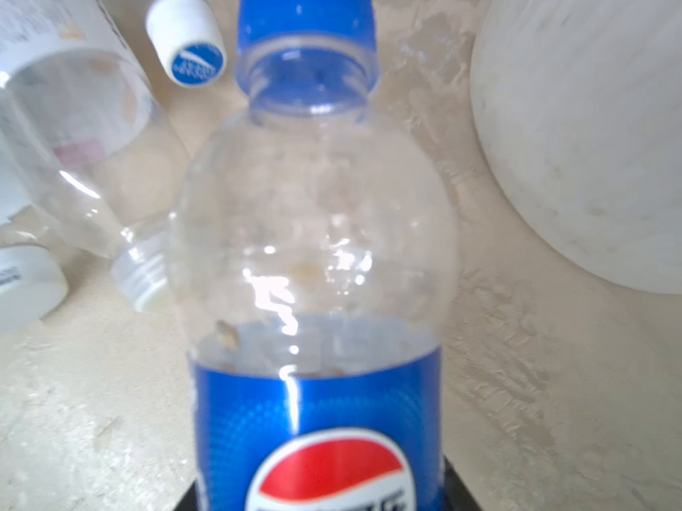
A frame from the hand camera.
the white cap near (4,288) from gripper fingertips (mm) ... 143
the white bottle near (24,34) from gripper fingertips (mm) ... 173
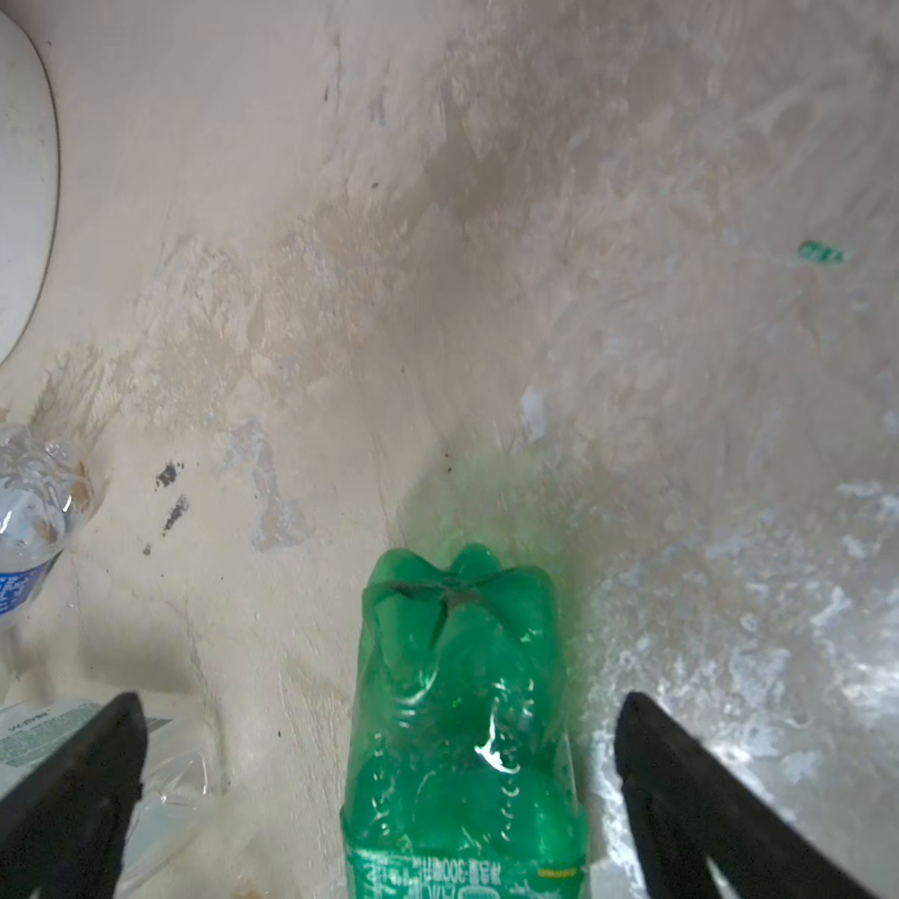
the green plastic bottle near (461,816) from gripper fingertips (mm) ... 62
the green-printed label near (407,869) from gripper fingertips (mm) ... 75
